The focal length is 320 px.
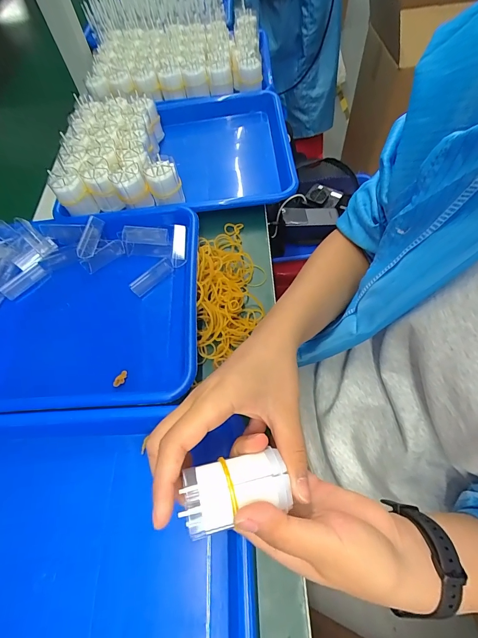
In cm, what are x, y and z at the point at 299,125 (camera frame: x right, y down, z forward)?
(24.5, -78.0, 130.5)

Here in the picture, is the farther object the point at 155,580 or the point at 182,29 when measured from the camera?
the point at 182,29

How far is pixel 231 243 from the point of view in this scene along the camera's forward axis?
0.416 metres

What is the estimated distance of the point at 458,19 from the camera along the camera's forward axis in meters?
0.198

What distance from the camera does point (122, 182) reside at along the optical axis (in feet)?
1.308

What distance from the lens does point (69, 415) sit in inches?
11.64

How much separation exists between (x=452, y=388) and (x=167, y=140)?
54.5cm

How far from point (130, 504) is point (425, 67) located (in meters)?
0.401

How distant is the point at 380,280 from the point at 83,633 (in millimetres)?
356

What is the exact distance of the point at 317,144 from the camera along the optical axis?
1.523 metres

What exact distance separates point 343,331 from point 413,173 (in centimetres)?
14.8

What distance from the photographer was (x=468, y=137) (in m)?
0.175

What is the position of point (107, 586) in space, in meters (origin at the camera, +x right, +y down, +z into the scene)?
(-0.104, 0.211, 0.255)

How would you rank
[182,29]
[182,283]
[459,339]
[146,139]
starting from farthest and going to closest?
1. [182,29]
2. [146,139]
3. [182,283]
4. [459,339]

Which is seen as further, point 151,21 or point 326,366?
point 151,21

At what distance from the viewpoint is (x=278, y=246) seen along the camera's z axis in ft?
2.417

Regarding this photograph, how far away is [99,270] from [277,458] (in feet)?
1.031

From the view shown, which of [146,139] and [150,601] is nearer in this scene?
[150,601]

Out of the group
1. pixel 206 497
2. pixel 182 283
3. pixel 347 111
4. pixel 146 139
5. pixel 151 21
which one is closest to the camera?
pixel 206 497

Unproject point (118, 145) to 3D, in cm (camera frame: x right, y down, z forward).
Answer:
(-16.0, -22.9, 42.7)

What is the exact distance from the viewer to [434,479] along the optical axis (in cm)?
32.2

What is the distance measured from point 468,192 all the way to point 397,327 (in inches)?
4.62

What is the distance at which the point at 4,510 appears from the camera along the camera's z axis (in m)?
0.283
